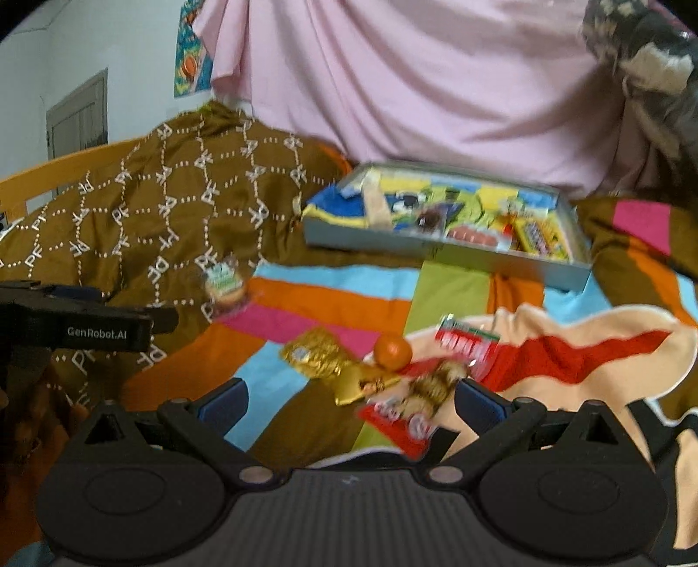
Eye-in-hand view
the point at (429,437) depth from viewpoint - 22 cm
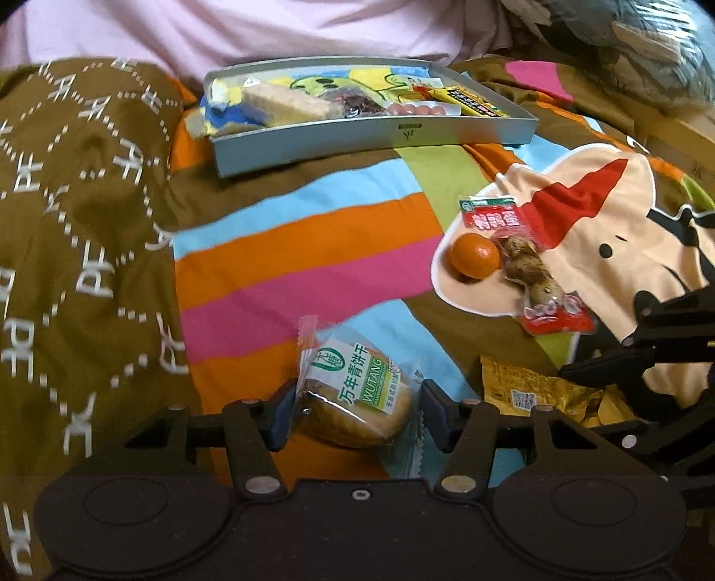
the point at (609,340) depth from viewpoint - 18 cm
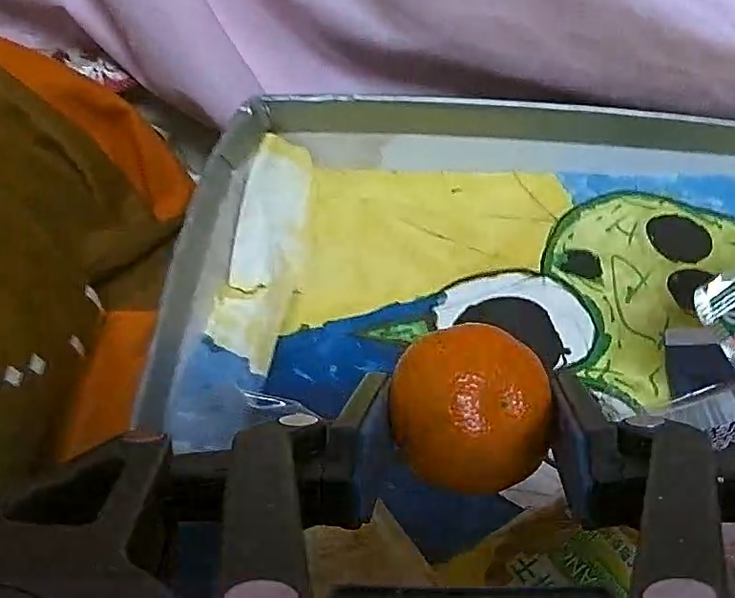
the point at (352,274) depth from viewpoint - 23 cm
